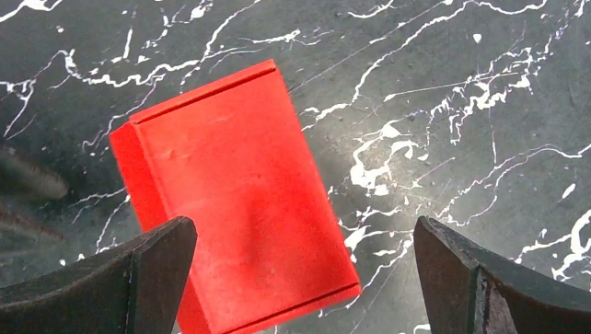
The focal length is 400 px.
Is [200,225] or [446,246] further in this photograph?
[200,225]

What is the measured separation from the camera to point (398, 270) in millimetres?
223

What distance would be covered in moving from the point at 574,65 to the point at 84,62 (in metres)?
0.284

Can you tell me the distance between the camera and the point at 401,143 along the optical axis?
0.739ft

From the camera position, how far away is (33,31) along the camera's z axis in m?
0.246

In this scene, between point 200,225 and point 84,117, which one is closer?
point 200,225

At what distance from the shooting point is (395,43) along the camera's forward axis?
8.94 inches

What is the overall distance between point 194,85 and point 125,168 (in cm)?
6.1

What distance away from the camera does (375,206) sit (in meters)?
0.226

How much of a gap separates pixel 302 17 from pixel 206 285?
0.514 feet

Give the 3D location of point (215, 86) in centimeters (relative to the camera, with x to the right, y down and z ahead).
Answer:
(-4.0, -4.1, 20.9)

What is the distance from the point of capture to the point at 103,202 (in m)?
0.239

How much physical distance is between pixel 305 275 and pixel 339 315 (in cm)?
4.4

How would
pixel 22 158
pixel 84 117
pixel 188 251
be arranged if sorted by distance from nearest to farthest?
1. pixel 188 251
2. pixel 22 158
3. pixel 84 117

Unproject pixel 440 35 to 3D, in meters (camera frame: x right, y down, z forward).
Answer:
(0.083, -0.075, 0.225)

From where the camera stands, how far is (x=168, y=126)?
0.210 meters

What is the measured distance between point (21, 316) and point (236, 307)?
146 mm

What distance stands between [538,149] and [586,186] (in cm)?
3.5

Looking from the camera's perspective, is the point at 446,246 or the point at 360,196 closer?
the point at 446,246

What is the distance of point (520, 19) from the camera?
0.221 metres

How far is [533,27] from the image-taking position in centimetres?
22.1

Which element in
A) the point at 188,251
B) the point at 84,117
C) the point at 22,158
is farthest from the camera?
the point at 84,117

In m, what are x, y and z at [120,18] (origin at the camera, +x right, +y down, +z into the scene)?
(-0.102, -0.086, 0.241)
